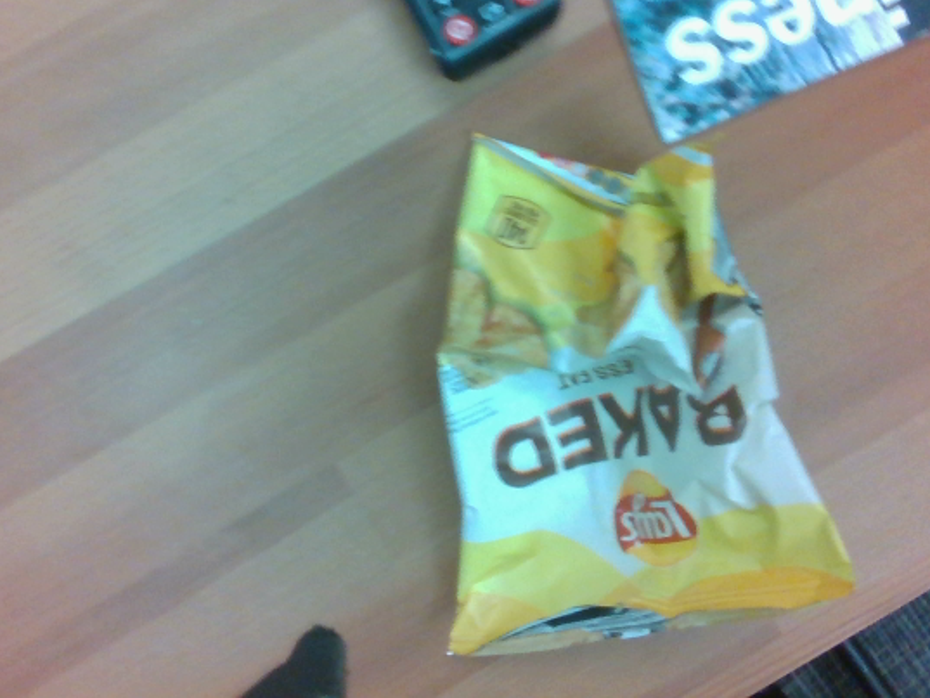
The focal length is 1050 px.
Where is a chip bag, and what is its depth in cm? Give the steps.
Location: (639, 499)
Edges: (632, 177), (652, 631)
Size in the image = √((652 − 632)² + (631 − 177)²) = 454 px
Actual size ≈ 13.7 cm
Depth = focal length × actual size / size in the image = 1050 × 13.7 / 454 = 31.7 cm
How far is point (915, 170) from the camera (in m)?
0.352
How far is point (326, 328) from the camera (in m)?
0.345
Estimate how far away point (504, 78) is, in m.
0.345
